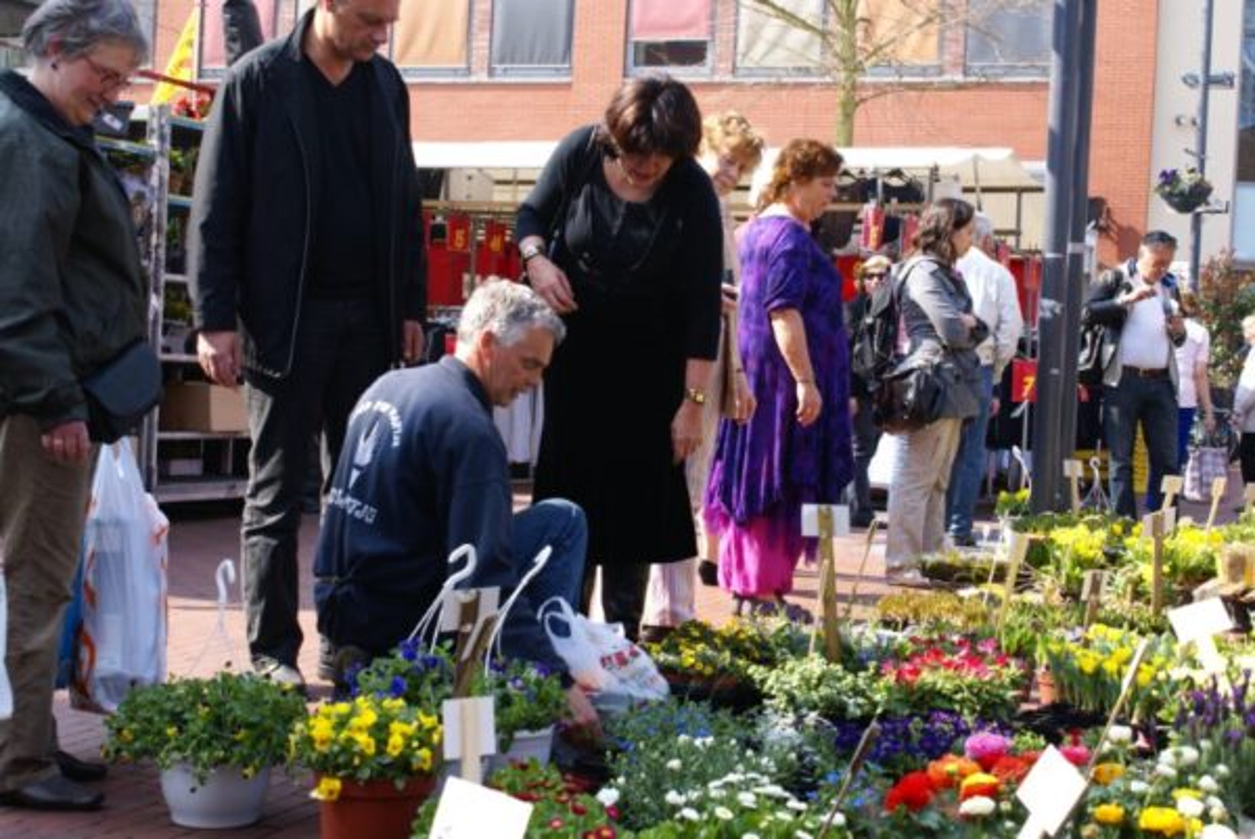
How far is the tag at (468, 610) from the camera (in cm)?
365.0
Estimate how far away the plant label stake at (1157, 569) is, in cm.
650.0
